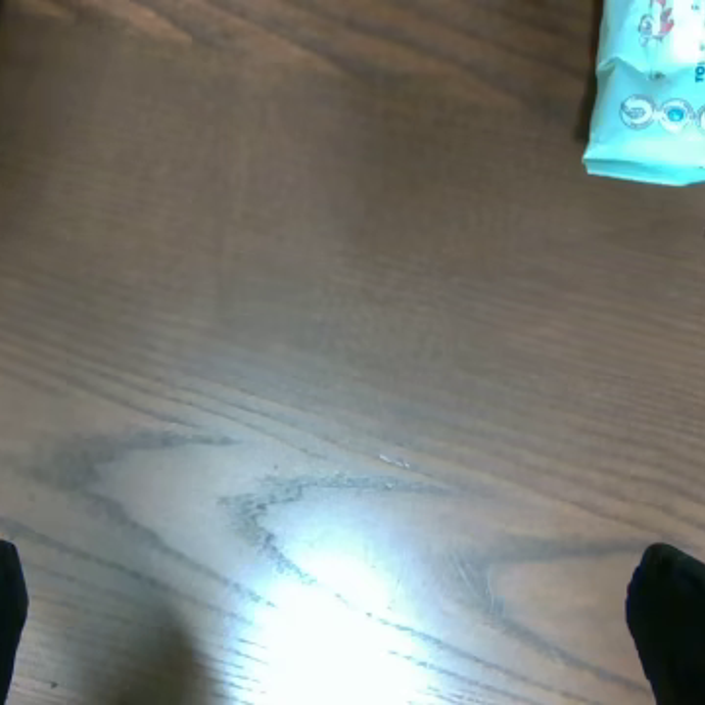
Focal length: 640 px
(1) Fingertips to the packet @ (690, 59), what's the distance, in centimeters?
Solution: Approximately 27.0 cm
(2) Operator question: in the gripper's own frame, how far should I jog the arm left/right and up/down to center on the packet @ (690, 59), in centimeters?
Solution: Right 15.1 cm, then up 6.7 cm
